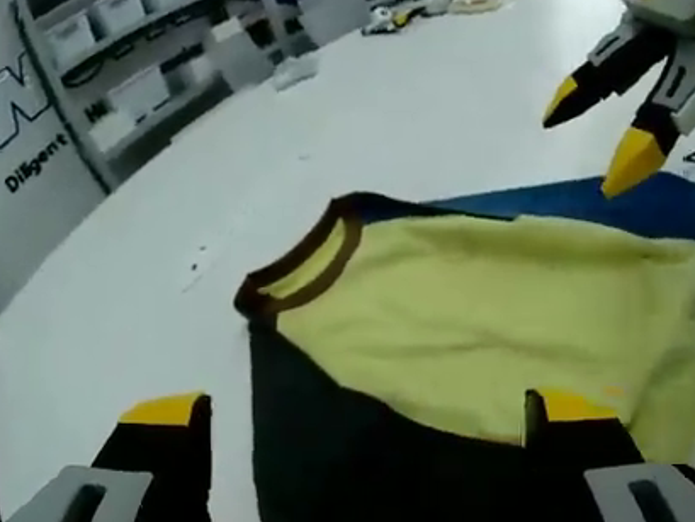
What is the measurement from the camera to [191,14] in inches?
84.27

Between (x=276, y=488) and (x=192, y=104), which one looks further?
(x=192, y=104)

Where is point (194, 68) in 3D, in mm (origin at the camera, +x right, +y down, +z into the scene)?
(-974, -1171, 1877)

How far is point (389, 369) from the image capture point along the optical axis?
24.2 cm

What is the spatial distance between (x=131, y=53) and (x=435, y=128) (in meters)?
2.549

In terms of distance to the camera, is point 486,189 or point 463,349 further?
point 486,189

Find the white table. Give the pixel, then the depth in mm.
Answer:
(155,318), 369 mm

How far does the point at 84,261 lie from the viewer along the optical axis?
56.4 centimetres

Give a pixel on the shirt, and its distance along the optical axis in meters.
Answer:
[495, 352], 0.222 meters

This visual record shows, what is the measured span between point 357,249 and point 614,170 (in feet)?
0.747

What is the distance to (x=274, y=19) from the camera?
2.073 meters

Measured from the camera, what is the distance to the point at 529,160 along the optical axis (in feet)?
1.154

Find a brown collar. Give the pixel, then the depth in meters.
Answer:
[296, 271], 0.339 meters

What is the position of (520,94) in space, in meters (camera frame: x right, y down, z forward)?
(0.266, -0.253, 0.467)

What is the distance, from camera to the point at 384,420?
0.658ft

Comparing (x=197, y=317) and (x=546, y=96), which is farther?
(x=546, y=96)

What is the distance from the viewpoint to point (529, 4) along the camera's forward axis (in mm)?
987

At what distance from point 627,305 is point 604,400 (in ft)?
0.270

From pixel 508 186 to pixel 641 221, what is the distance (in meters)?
0.142

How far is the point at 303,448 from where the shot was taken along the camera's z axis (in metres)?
0.202
